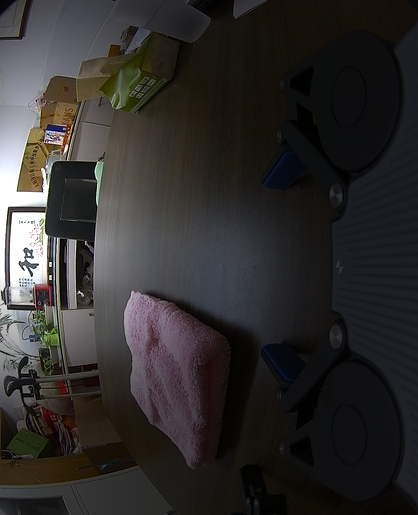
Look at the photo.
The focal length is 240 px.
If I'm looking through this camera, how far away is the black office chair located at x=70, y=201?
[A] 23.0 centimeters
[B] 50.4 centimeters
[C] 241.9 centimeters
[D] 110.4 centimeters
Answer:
[D]
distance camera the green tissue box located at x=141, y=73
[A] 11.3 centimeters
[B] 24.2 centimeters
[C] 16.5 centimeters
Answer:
[B]
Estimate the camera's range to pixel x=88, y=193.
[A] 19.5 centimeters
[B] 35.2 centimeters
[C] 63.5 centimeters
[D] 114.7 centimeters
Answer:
[D]
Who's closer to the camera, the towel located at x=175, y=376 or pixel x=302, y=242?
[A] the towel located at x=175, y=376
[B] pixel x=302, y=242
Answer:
[B]
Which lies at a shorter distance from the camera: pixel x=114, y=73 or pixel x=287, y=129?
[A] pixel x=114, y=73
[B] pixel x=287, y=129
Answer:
[B]
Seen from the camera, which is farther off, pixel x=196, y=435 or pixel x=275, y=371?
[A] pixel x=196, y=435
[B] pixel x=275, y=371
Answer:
[A]
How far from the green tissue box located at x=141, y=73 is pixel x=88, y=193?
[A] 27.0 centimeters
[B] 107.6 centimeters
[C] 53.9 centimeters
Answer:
[B]
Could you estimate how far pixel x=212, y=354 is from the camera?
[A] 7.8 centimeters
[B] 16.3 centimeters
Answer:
[B]
